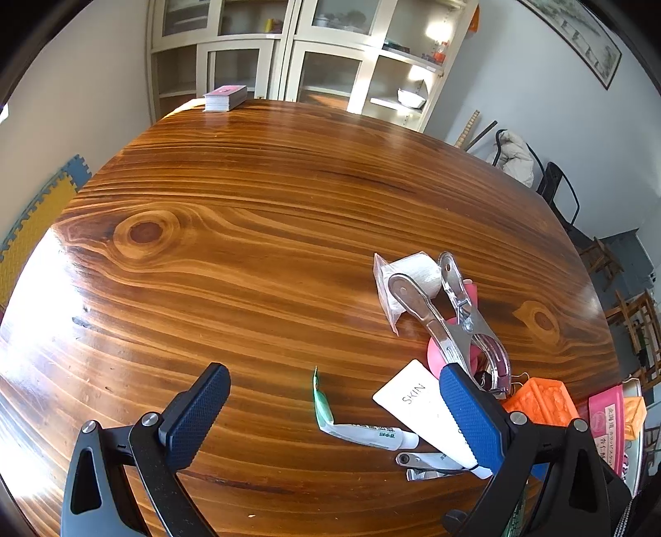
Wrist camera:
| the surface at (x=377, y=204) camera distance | 275 millimeters |
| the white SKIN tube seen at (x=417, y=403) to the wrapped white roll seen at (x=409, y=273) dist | 91 millimeters |
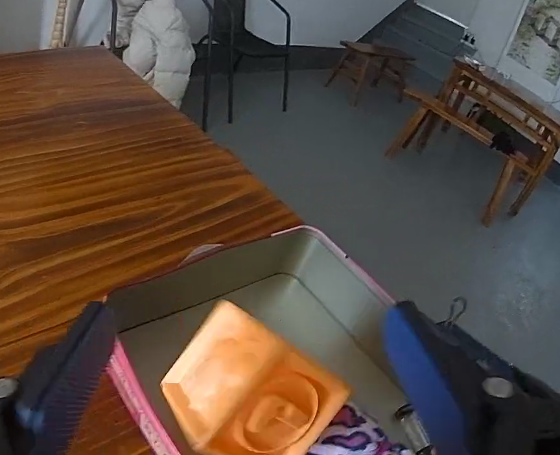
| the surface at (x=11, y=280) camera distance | 246 millimeters |
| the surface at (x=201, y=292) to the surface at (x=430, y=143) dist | 3055 millimeters |
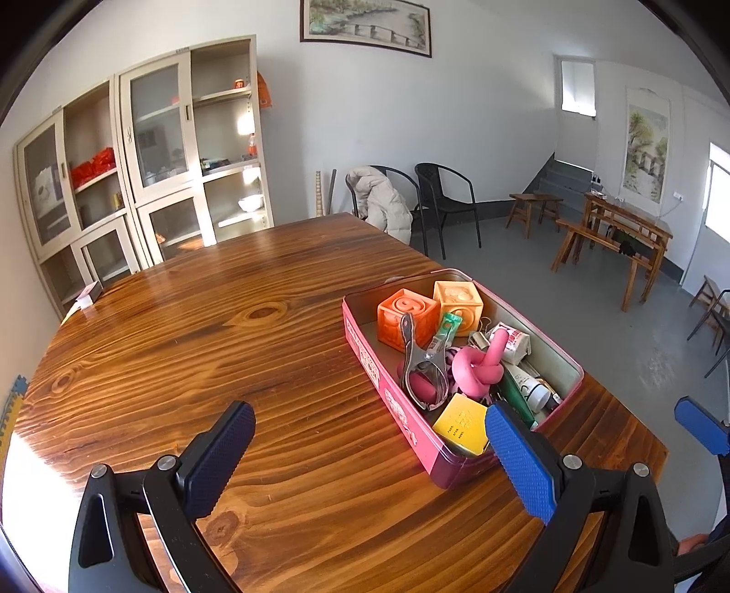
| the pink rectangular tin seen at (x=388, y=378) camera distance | 235 millimeters |
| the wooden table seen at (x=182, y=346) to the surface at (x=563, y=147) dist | 4915 millimeters |
